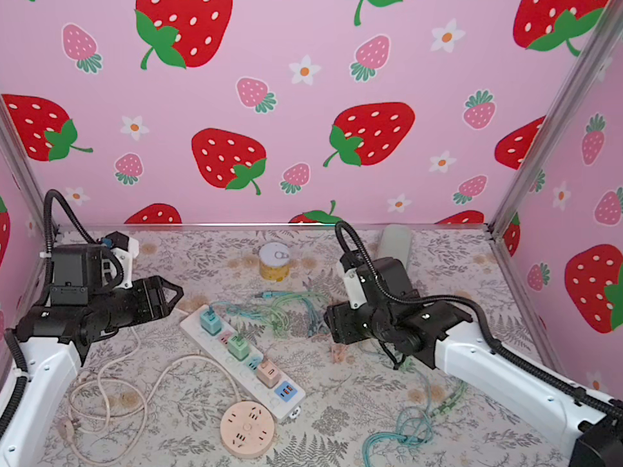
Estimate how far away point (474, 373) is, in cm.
55.3
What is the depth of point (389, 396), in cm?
94.4
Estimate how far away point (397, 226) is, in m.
1.200
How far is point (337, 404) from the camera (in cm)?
93.4
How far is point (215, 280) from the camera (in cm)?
113.9
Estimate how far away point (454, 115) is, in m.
1.043
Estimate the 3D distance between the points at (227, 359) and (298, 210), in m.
0.476
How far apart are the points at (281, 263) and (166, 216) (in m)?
0.353
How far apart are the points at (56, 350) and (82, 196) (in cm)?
76.3
